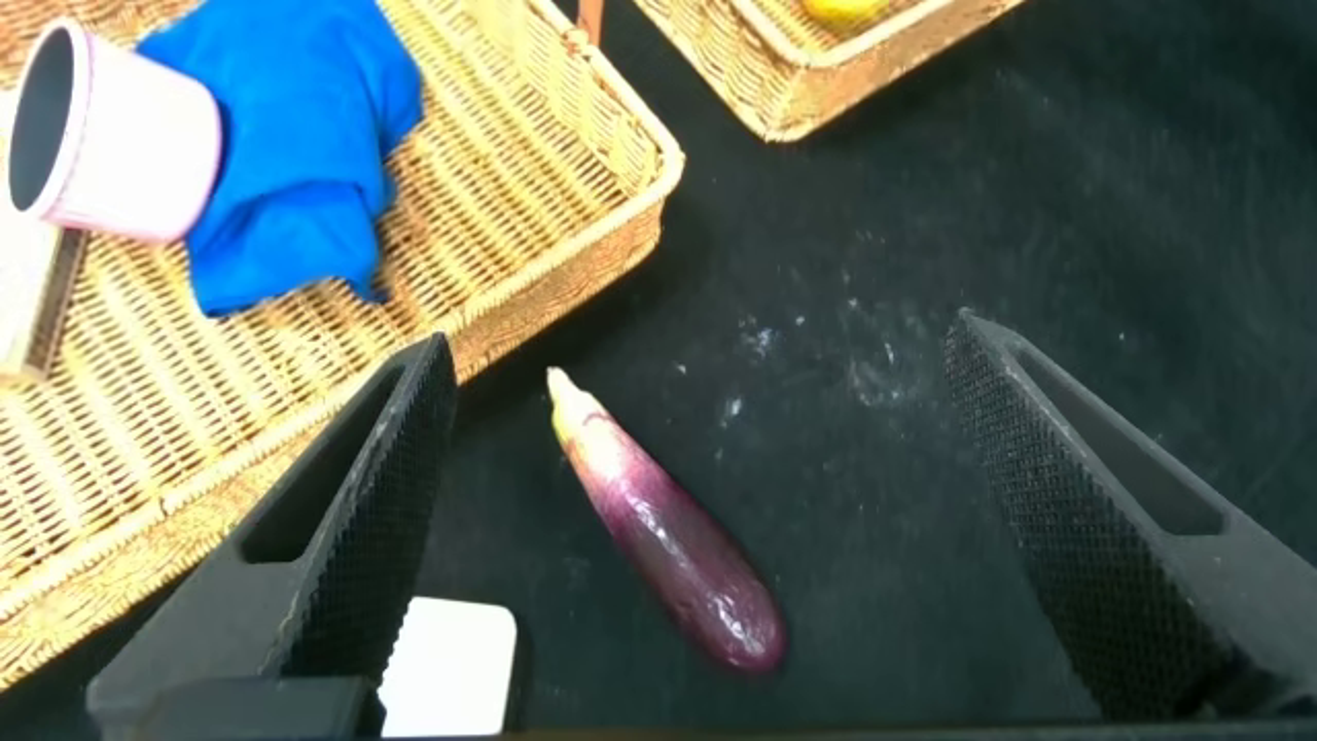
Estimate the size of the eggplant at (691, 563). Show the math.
Real size ≈ 17.2 cm
Opposite edges: (547, 379), (772, 668)
Size in the image = √((772 - 547)² + (668 - 379)²) = 366 px
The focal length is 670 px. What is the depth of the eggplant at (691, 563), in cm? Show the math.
Distance = focal length × real size / size in the image = 670 × 17.2 / 366 = 31.5 cm
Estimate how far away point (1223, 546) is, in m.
0.073
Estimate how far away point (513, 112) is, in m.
0.399
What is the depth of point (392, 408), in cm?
9.9
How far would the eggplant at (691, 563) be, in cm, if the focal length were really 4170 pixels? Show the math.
Distance = focal length × real size / size in the image = 4170 × 17.2 / 366 = 196.0 cm
